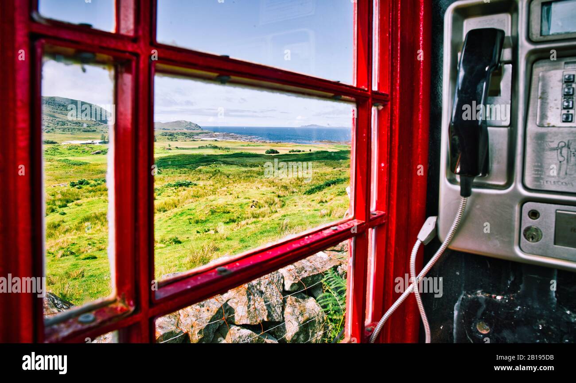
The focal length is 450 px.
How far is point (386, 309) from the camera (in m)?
0.637
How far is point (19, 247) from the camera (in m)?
0.370
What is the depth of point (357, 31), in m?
0.577
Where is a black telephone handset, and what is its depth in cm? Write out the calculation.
Location: (469, 103)
Edge pixels: (461, 195), (483, 28)
Size in the image = √((483 - 461)² + (195 - 28)²) = 168 px
True size ≈ 21.3 cm
Depth = focal length × true size / size in the image = 450 × 21.3 / 168 = 57.1 cm
